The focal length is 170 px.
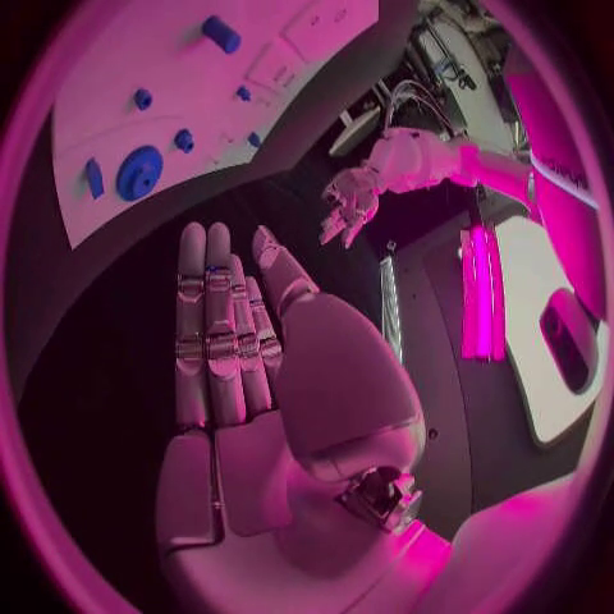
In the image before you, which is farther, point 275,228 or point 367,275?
point 367,275

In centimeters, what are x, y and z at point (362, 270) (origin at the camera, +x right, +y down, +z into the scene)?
(71.2, -33.8, 196.6)

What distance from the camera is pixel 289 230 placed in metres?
1.144

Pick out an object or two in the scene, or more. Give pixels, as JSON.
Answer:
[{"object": "task board", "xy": [269, 83]}]

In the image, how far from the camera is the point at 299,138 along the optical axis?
18.58 inches

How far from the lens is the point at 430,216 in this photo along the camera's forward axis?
214.5 centimetres

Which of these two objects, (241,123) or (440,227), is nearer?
(241,123)

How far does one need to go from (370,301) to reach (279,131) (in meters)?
1.747

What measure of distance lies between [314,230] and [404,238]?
1.998 m

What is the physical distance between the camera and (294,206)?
1.288 m

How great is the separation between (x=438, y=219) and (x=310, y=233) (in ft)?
7.650

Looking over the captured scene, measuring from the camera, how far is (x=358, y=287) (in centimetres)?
171.6

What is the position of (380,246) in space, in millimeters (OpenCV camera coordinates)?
(1331, -821, 2713)

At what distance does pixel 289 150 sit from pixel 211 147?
1.245 feet

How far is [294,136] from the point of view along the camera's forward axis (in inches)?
16.81

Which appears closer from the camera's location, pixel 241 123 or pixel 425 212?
pixel 241 123

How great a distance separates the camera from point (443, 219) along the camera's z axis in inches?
81.72

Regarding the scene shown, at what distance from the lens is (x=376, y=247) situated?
8.998 feet
